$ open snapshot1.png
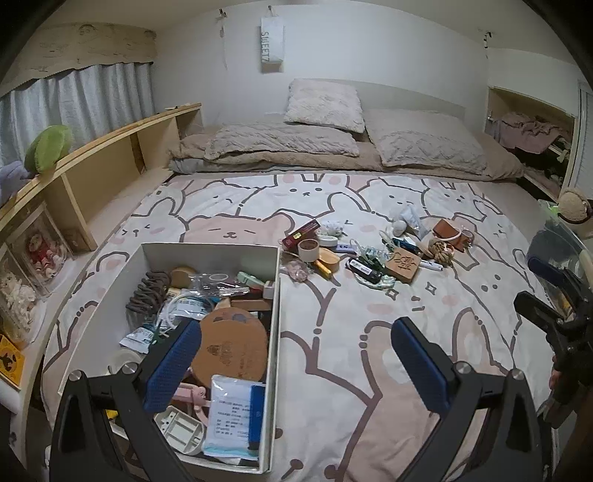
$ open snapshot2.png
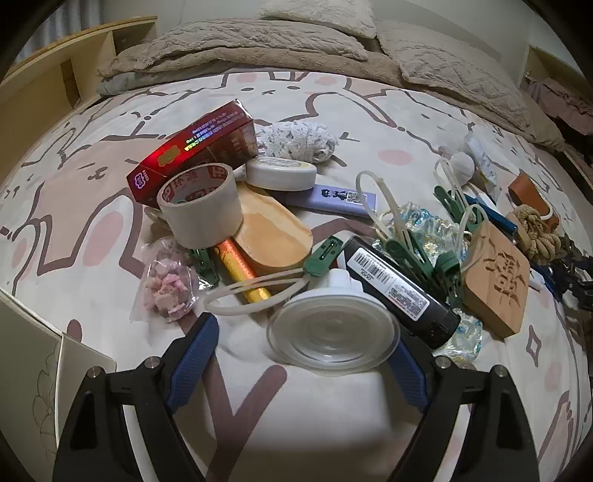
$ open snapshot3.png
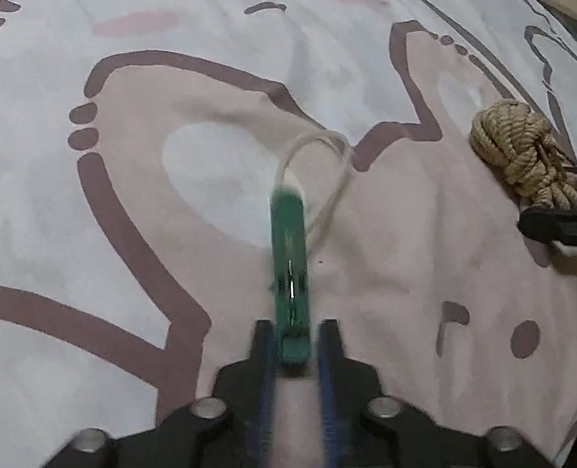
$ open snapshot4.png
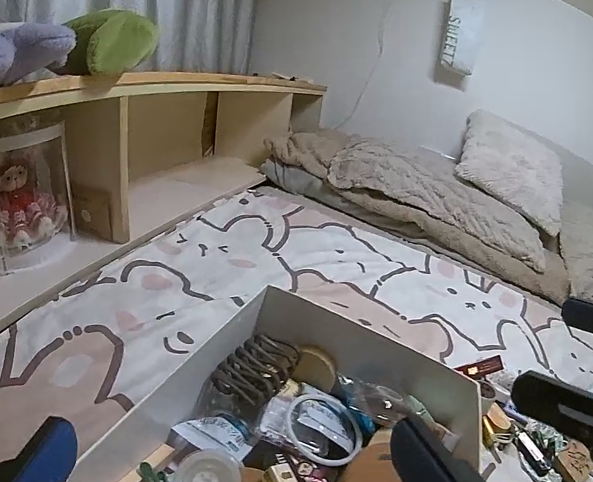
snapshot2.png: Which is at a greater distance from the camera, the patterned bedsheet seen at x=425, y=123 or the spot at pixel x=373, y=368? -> patterned bedsheet seen at x=425, y=123
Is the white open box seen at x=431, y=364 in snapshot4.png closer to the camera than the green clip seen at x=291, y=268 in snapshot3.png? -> No.
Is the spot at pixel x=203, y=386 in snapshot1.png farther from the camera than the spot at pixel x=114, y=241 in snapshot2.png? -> Yes.
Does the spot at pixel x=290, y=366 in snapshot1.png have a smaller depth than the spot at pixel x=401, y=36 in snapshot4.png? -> Yes.
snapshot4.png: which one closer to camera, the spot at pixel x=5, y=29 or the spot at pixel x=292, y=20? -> spot at pixel x=5, y=29
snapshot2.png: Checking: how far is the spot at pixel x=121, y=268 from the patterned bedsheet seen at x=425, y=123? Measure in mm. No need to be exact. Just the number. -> 454
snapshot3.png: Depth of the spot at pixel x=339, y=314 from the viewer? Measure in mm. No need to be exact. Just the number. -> 133
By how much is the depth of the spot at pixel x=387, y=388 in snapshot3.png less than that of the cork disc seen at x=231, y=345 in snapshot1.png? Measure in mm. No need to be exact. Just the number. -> 132
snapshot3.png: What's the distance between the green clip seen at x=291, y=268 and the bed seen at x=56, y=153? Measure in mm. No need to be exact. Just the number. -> 105
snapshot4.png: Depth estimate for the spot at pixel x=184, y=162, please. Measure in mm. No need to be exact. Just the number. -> 1098
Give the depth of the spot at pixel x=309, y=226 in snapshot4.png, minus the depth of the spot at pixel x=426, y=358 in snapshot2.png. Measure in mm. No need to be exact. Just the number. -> 796
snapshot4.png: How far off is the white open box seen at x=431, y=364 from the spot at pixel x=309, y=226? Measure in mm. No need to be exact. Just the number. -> 539
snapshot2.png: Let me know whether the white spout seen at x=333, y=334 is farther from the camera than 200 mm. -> No.
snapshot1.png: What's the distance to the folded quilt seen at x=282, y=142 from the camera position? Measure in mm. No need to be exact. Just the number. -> 872
